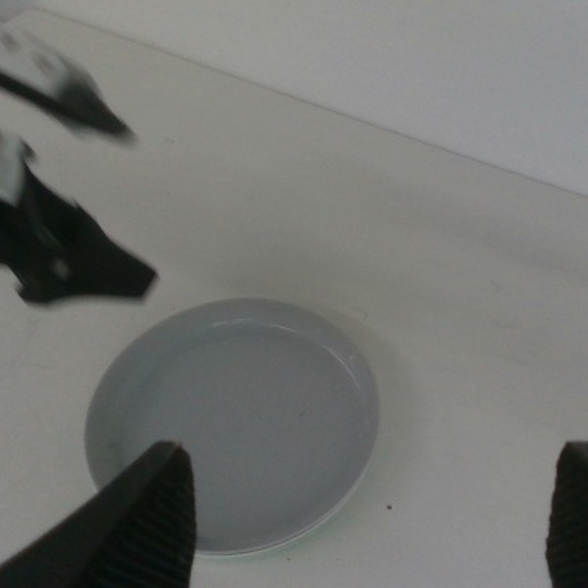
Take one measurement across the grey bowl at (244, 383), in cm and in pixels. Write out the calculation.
Actual size ≈ 18.5 cm
Edge pixels: (128, 348), (349, 494)
Apparent size = sqrt((349 - 128)^2 + (494 - 348)^2) = 265 px
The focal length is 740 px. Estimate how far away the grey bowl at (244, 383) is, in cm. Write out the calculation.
Distance = focal length * actual size / apparent size = 740 * 18.5 / 265 = 51.7 cm
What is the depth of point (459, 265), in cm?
59.6
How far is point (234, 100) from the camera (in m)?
0.74
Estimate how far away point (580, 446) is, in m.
0.11
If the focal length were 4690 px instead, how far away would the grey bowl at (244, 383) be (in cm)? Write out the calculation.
Distance = focal length * actual size / apparent size = 4690 * 18.5 / 265 = 327.4 cm
